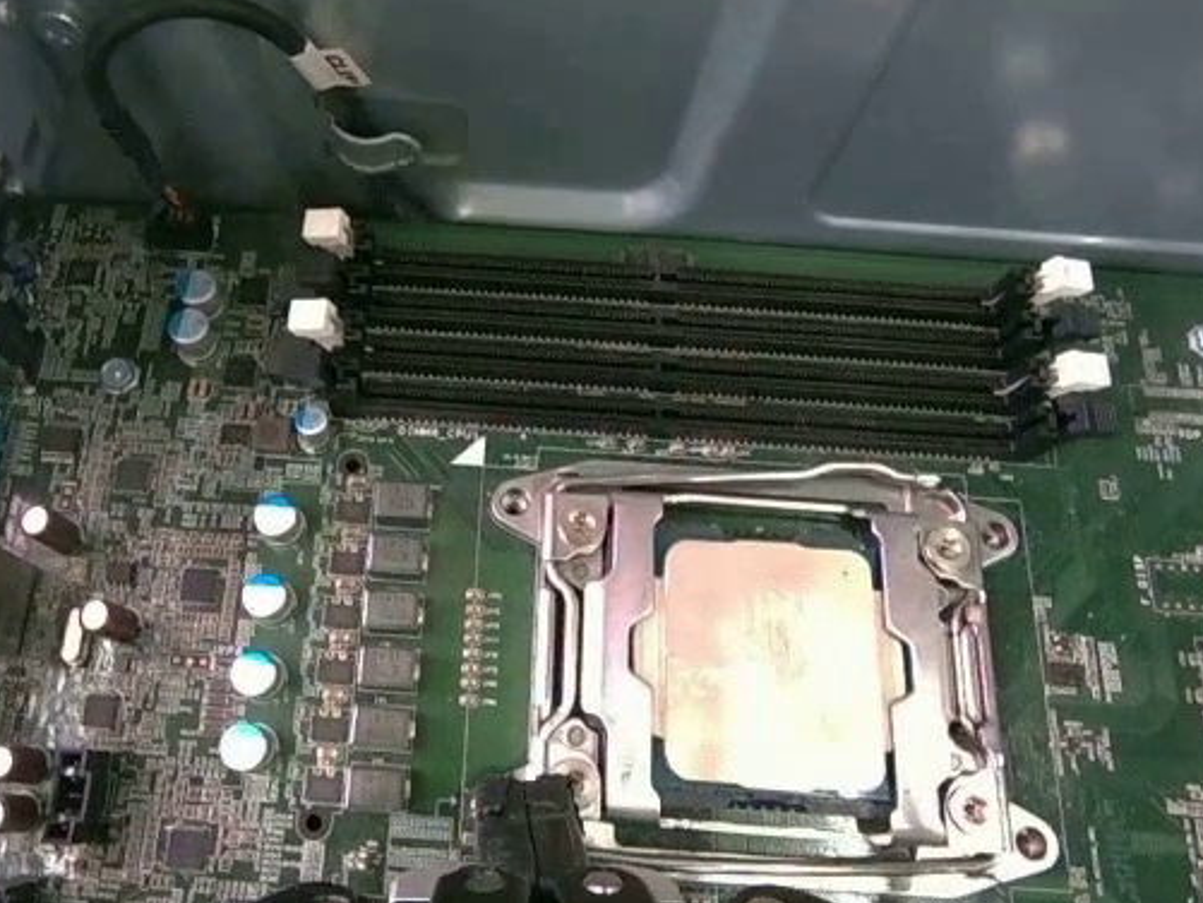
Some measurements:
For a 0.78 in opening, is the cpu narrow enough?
No

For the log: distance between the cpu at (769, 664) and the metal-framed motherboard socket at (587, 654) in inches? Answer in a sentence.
In the real scene, the cpu and the metal-framed motherboard socket are separated by 1.3 in, point to point.

